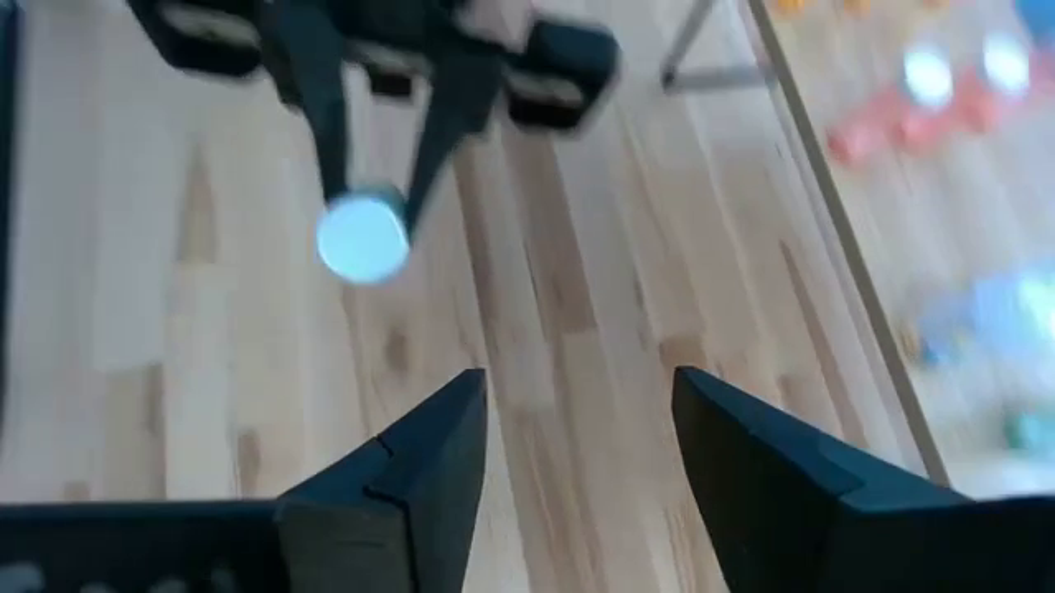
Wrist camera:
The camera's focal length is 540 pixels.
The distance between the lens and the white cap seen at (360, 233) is 6.4 in.
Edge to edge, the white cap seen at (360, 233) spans 1.1 in.
